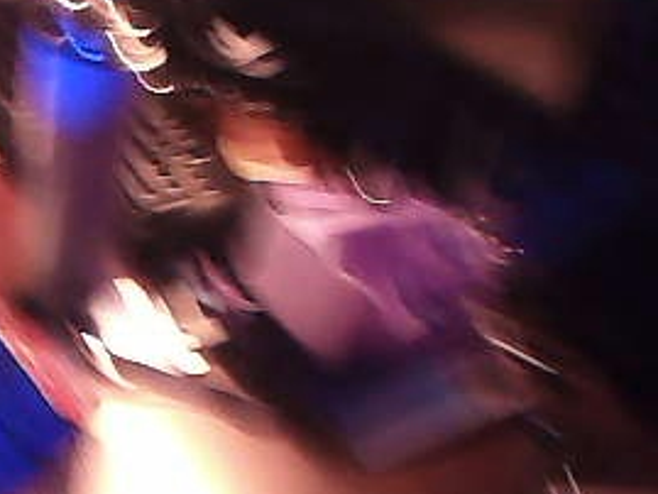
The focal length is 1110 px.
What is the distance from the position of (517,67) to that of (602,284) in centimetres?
17.7

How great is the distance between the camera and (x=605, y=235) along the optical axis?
88.9 centimetres

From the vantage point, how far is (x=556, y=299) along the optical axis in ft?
2.707

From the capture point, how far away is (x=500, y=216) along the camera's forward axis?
0.878 metres

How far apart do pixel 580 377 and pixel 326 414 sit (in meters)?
0.193

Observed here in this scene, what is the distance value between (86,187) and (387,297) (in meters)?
0.195

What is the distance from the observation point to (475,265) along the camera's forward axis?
2.375ft

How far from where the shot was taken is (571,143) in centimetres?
91.3

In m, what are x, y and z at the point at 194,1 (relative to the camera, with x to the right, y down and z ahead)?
(-0.129, -0.237, 1.060)

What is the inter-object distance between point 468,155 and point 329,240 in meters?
0.273

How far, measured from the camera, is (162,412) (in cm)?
64.4

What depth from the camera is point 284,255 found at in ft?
2.262

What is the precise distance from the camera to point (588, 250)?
0.866 meters

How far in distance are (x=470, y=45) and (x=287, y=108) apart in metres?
0.212

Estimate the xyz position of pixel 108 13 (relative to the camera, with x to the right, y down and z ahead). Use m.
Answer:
(-0.129, -0.138, 0.645)

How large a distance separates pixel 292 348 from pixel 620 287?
9.83 inches

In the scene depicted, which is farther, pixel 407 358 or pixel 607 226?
pixel 607 226

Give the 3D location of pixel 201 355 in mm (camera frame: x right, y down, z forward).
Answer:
(-79, 68, 693)

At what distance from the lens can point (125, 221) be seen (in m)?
0.785
